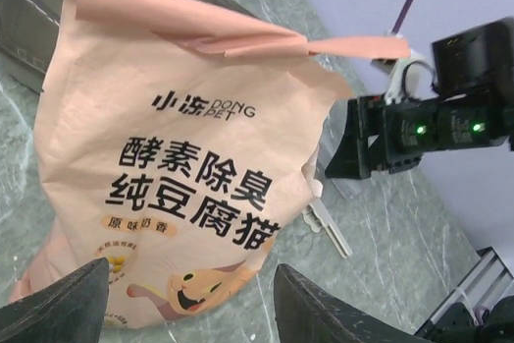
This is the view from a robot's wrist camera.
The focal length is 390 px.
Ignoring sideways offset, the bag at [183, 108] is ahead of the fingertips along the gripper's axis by 0.100m.
